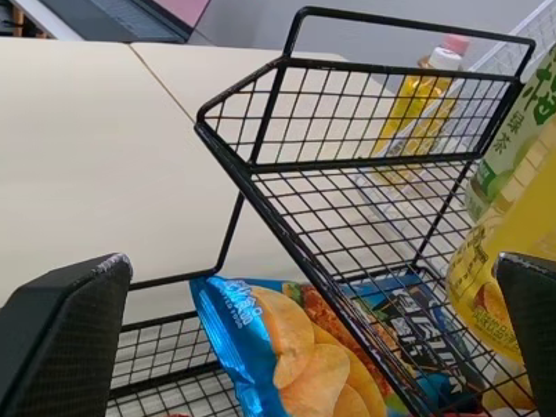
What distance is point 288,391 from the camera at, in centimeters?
28.2 centimeters.
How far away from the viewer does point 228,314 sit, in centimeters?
It's roughly 29.9 centimeters from the lens.
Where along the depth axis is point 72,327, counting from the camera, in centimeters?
Approximately 7.3 centimeters.
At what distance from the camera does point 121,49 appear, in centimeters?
It's roughly 69.3 centimeters from the lens.
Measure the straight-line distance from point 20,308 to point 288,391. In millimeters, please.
Estimated: 230 millimeters.
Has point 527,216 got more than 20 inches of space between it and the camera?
no
